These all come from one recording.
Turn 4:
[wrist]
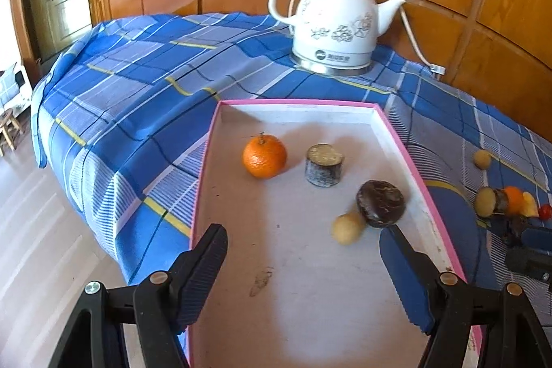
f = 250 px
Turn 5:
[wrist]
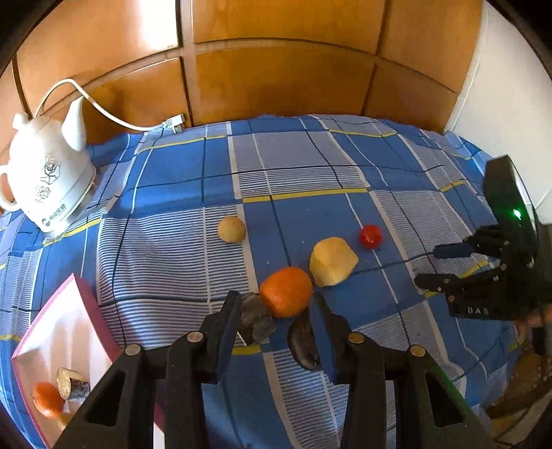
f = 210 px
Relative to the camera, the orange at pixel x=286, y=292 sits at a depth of 5.9 inches.
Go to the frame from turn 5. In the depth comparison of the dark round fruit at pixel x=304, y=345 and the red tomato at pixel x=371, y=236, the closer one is the dark round fruit.
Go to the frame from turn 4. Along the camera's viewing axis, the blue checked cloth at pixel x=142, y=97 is 11.3 inches out.
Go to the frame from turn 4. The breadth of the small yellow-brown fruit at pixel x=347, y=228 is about 1.1 inches.
